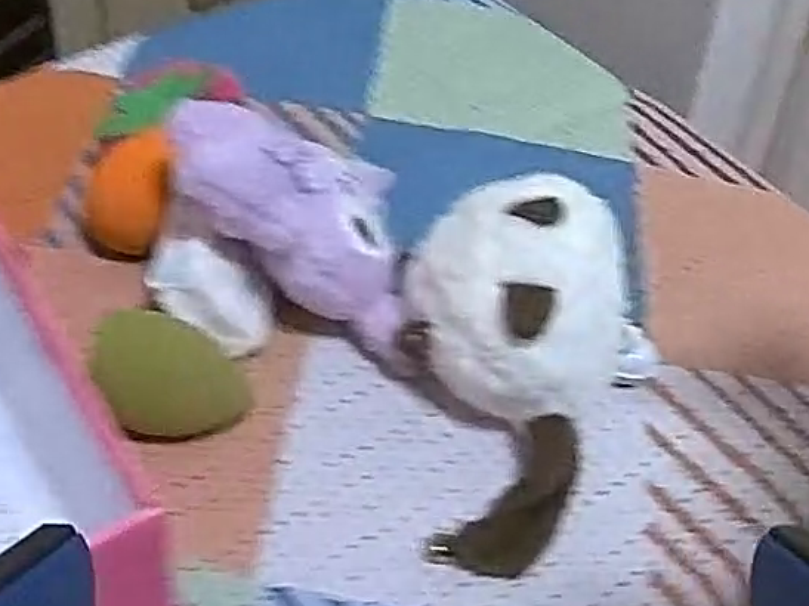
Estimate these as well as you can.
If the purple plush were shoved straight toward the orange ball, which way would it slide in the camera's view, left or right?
left
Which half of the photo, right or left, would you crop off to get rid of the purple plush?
left
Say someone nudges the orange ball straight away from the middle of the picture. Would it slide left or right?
left
